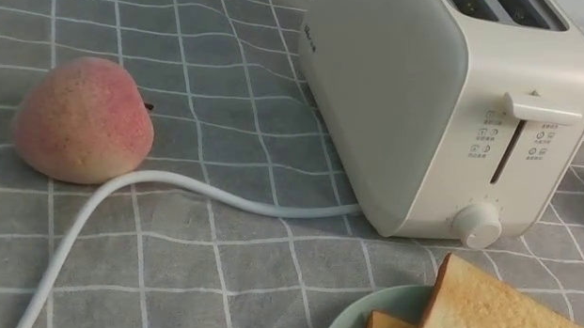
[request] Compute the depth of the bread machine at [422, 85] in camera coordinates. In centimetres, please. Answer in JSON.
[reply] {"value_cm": 49}
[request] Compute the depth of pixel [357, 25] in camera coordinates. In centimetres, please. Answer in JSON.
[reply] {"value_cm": 57}
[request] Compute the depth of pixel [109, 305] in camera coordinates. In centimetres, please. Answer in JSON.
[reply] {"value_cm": 46}
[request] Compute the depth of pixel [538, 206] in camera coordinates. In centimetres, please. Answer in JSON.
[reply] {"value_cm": 55}
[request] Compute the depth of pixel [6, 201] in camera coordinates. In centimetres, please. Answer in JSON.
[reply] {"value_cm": 49}
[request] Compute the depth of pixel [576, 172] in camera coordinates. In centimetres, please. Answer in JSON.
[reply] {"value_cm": 69}
